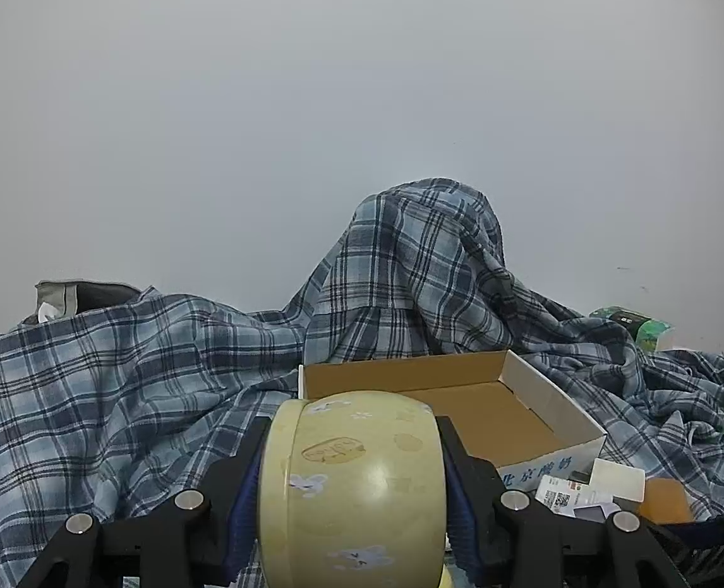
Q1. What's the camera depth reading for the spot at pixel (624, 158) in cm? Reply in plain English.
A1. The spot at pixel (624, 158) is at a depth of 56.2 cm.

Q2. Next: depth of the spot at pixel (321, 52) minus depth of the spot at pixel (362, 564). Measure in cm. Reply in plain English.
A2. Along the viewing axis, the spot at pixel (321, 52) lies beyond the spot at pixel (362, 564) by 40.3 cm.

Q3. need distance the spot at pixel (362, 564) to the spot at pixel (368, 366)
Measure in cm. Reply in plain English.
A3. Going straight from the spot at pixel (362, 564) to the spot at pixel (368, 366) covers 32.7 cm.

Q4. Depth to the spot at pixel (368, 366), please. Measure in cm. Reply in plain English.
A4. As far as I can tell, the spot at pixel (368, 366) is 40.0 cm from the camera.

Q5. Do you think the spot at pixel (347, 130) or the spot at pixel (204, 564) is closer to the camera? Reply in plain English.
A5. Comparing the spot at pixel (347, 130) with the spot at pixel (204, 564), the nearer to the camera is the spot at pixel (204, 564).

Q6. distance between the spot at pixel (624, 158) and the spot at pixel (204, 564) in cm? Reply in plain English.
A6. Between the spot at pixel (624, 158) and the spot at pixel (204, 564), the distance is 78.1 cm.

